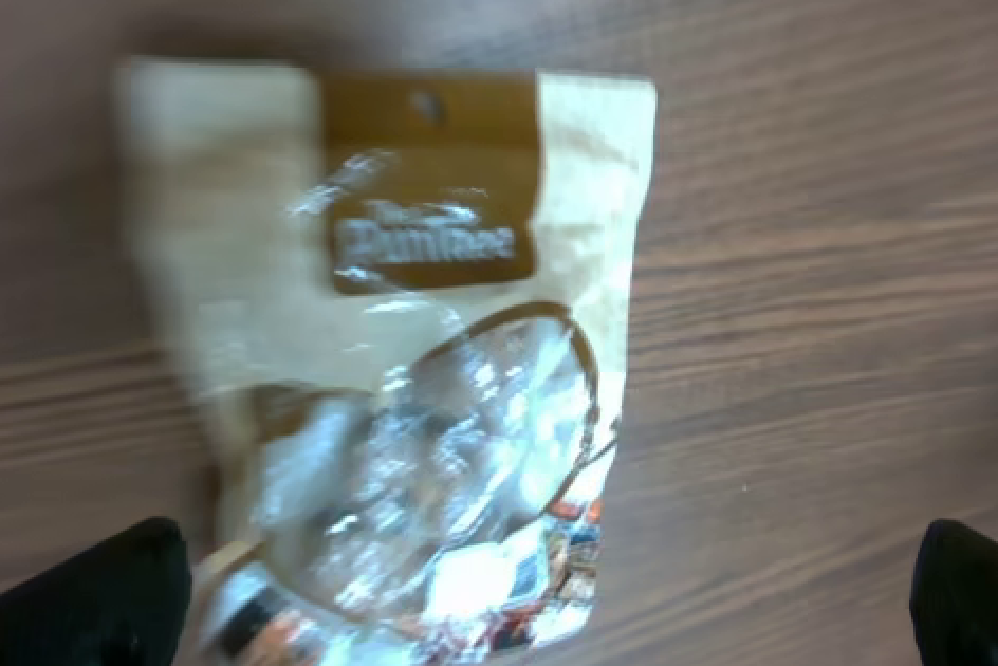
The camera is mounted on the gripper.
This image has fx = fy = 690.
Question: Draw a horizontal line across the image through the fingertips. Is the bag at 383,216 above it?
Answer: Yes.

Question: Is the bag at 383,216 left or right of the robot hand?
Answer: Left.

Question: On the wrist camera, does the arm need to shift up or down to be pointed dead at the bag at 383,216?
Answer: Up.

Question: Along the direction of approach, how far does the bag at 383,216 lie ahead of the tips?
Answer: About 4.7 inches.

